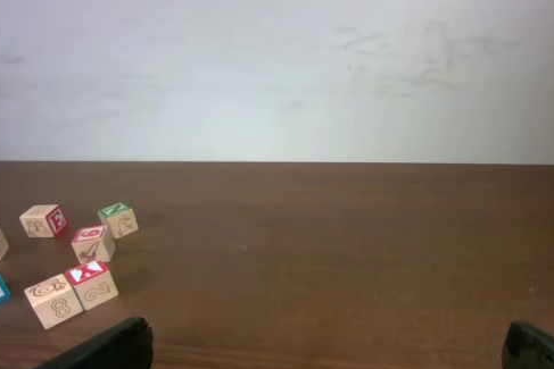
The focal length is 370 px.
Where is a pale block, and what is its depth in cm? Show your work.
Position in the image: (51, 294)
Endpoints: (44, 281), (63, 320)
Size in the image = sqrt((63 - 44)^2 + (320 - 281)^2) = 43 px
Real size: about 3.9 cm
Depth = focal length * real size / size in the image = 370 * 3.9 / 43 = 33.6 cm
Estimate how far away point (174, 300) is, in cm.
35.0
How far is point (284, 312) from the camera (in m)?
0.334
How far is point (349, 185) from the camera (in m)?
0.560
